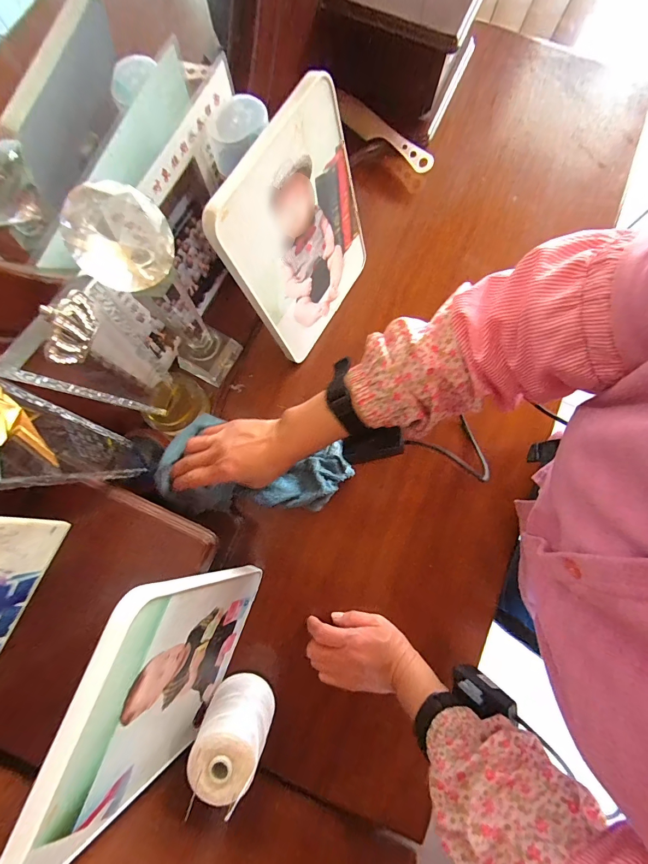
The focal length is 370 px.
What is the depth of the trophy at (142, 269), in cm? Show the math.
Edges: (68, 193), (240, 353)
True span ≈ 25.3 cm
Span in pixels = √((240 − 68)² + (353 − 193)²) = 235 px
Depth = focal length × true span / span in pixels = 370 × 25.3 / 235 = 39.8 cm
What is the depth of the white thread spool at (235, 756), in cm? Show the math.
Edges: (237, 673), (185, 821)
True span ≈ 16.5 cm
Span in pixels = √((237 − 185)² + (821 − 673)²) = 157 px
Depth = focal length × true span / span in pixels = 370 × 16.5 / 157 = 38.9 cm
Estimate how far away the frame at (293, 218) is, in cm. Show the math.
Edges: (306, 74), (304, 360)
True span ≈ 32.9 cm
Span in pixels = √((306 − 304)² + (360 − 74)²) = 286 px
Depth = focal length × true span / span in pixels = 370 × 32.9 / 286 = 42.6 cm
